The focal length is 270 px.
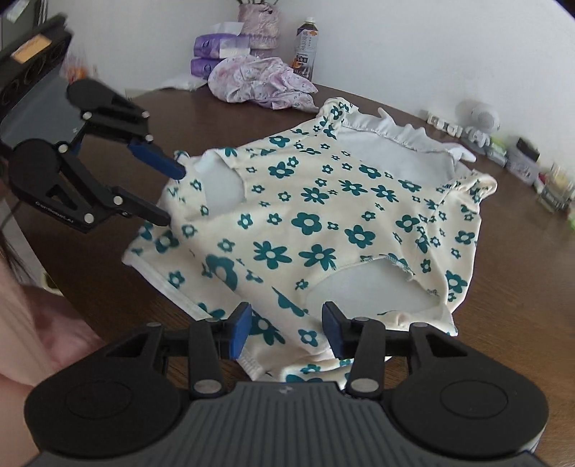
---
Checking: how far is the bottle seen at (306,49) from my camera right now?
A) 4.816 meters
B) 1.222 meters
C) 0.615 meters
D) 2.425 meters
C) 0.615 meters

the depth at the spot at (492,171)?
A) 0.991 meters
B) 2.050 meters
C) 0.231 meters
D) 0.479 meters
D) 0.479 meters

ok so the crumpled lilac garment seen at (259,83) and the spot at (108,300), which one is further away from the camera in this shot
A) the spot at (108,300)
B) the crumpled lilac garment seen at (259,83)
B) the crumpled lilac garment seen at (259,83)

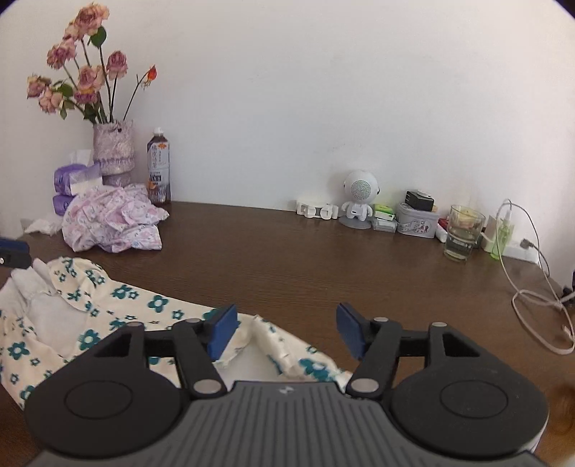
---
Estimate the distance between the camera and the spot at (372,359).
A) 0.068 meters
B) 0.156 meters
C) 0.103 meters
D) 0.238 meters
A) 0.068 meters

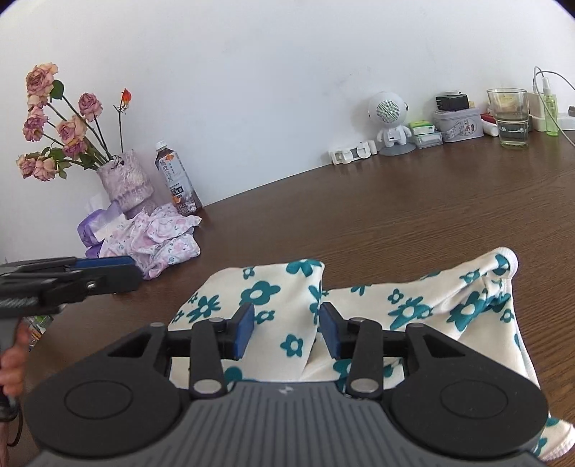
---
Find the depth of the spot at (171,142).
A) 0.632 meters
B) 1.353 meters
A) 0.632 meters

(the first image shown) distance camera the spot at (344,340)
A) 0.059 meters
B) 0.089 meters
B) 0.089 meters

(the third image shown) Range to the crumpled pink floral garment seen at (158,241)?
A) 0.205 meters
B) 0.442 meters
B) 0.442 meters

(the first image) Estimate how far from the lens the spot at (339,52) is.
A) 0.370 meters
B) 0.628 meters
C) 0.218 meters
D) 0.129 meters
B) 0.628 meters

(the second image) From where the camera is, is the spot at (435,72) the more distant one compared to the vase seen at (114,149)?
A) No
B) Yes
A) No

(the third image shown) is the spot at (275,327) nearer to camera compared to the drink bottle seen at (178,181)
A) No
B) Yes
B) Yes

